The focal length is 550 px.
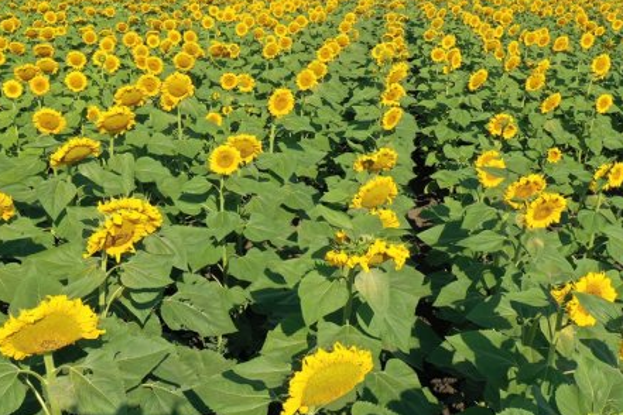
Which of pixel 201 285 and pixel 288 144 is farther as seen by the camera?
pixel 288 144

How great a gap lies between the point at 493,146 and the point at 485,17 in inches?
559

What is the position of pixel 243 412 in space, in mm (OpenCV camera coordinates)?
(-312, 943, 2532)

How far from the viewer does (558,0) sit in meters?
24.5

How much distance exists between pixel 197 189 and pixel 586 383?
3059 millimetres

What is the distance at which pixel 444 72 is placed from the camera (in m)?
10.9

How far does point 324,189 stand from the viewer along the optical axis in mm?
7538

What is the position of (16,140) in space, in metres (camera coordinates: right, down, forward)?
(-3.50, -0.79, 6.42)

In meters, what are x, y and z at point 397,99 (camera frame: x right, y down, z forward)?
(1.20, -1.51, 7.65)

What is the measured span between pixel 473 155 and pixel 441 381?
3831 millimetres

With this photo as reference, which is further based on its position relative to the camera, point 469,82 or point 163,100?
point 469,82

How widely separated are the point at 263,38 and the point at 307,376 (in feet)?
35.6

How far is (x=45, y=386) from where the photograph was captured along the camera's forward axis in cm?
218

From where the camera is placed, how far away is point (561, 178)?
590 centimetres

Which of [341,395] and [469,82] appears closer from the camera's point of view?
[341,395]

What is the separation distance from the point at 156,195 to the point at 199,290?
8.49 feet

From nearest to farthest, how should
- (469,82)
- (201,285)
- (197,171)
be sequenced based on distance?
(201,285) < (197,171) < (469,82)

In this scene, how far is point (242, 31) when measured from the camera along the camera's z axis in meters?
12.6

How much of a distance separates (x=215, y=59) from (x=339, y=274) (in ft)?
27.2

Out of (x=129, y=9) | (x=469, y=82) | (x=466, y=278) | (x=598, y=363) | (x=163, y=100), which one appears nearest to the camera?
(x=598, y=363)

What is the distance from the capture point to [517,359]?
9.50 ft

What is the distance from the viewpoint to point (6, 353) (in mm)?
2035

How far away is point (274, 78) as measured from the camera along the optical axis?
8.79 m
